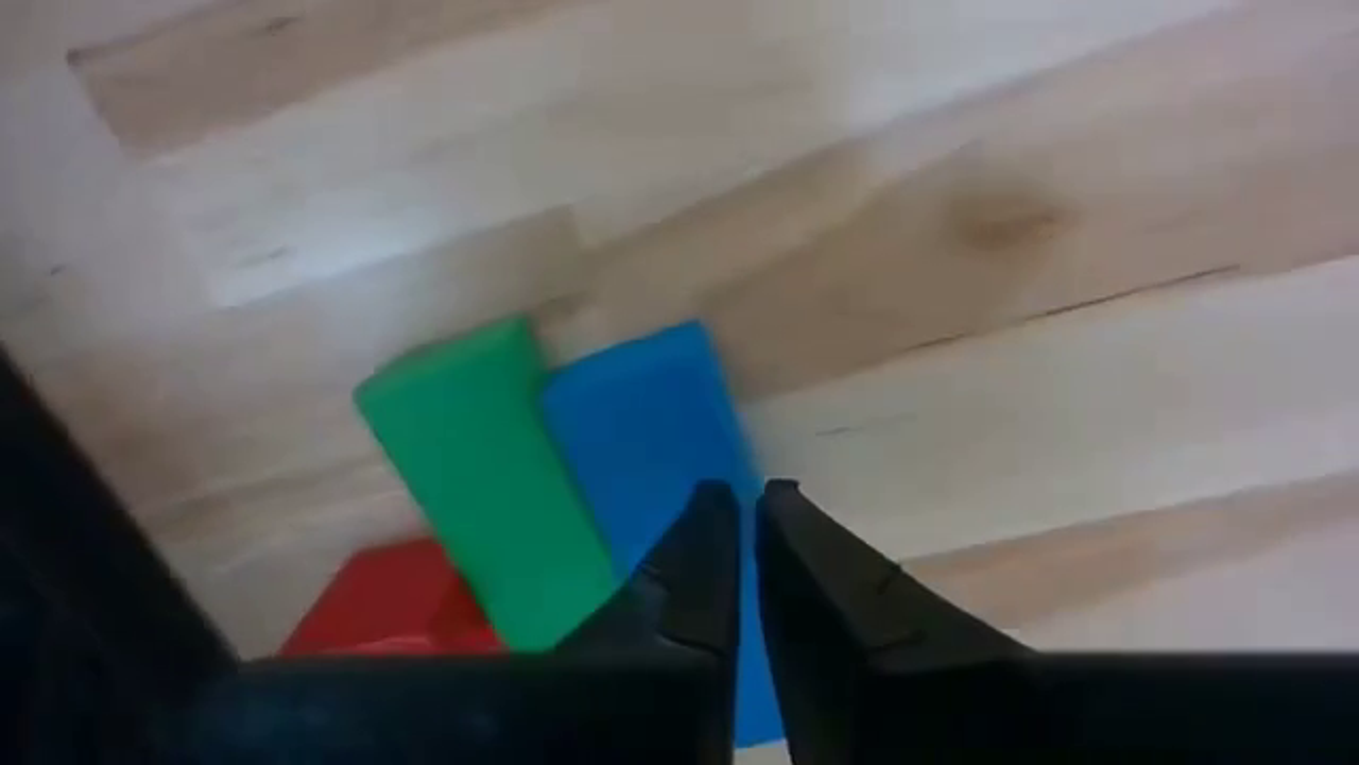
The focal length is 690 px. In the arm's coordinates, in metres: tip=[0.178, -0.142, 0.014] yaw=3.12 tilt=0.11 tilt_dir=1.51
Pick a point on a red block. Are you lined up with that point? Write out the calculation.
Red block: at (398, 608)
Going straight down, the gripper lands at: (742, 460)
Offset right in the image: about -0.062 m
Offset up in the image: about -0.024 m
Image right, in the arm's axes = (cos(yaw), sin(yaw)) = (cos(3.12), sin(3.12)) = (-1.000, 0.022)
Image up, in the arm's axes = (-sin(yaw), cos(yaw)) = (-0.022, -1.000)
Move = offset right * image right + offset up * image up = -0.062 * (-1.000, 0.022) + (-0.024) * (-0.022, -1.000) = (0.063, 0.023) m
Goal = tip + move = (0.178, -0.142) + (0.063, 0.023) = (0.241, -0.119) m
Length of the move = sqrt(0.063^2 + 0.023^2) = 0.067 m
Lined up (within 0.02 m)? 0.067 >= 0.02, so no
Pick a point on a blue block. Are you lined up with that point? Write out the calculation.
Blue block: at (640, 413)
Going straight down, the gripper lands at: (742, 460)
Offset right in the image: about -0.018 m
Offset up in the image: about 0.011 m
Image right, in the arm's axes = (cos(yaw), sin(yaw)) = (cos(3.12), sin(3.12)) = (-1.000, 0.022)
Image up, in the arm's axes = (-sin(yaw), cos(yaw)) = (-0.022, -1.000)
Move = offset right * image right + offset up * image up = -0.018 * (-1.000, 0.022) + 0.011 * (-0.022, -1.000) = (0.018, -0.011) m
Goal = tip + move = (0.178, -0.142) + (0.018, -0.011) = (0.196, -0.153) m
Length of the move = sqrt(0.018^2 + (-0.011)^2) = 0.021 m
Lined up (within 0.02 m)? 0.021 >= 0.02, so no
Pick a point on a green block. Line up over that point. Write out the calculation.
Green block: at (451, 402)
Going straight down, the gripper lands at: (742, 460)
Offset right in the image: about -0.049 m
Offset up in the image: about 0.013 m
Image right, in the arm's axes = (cos(yaw), sin(yaw)) = (cos(3.12), sin(3.12)) = (-1.000, 0.022)
Image up, in the arm's axes = (-sin(yaw), cos(yaw)) = (-0.022, -1.000)
Move = offset right * image right + offset up * image up = -0.049 * (-1.000, 0.022) + 0.013 * (-0.022, -1.000) = (0.049, -0.014) m
Goal = tip + move = (0.178, -0.142) + (0.049, -0.014) = (0.227, -0.156) m
Length of the move = sqrt(0.049^2 + (-0.014)^2) = 0.051 m
Lined up already (within 0.02 m)? 0.051 >= 0.02, so no
